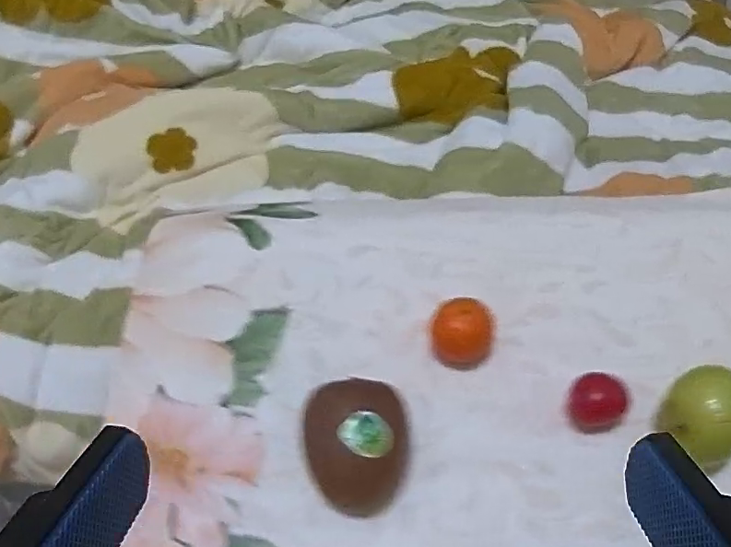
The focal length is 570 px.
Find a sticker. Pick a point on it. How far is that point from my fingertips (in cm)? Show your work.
Where the fingertips would meet: at (390, 418), depth ≈ 13.1 cm
Sticker: at (356, 447), depth ≈ 24.6 cm
Ahead = object depth − fingertip depth = 24.6 − 13.1 = 11.5 cm
Right of the fingertips ≈ -1.6 cm
Down from the fingertips ≈ 4.5 cm
Distance = √(ahead² + right² + down²) = √(11.5² + (-1.6)² + 4.5²) = 12.5 cm
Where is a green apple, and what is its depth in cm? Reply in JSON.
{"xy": [709, 413], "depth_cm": 24.9}
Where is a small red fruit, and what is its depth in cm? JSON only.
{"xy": [598, 401], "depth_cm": 27.9}
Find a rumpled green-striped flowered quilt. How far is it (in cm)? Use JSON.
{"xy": [248, 104], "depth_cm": 70.7}
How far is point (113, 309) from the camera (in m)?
0.557
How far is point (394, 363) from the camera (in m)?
0.318
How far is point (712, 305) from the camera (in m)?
0.341
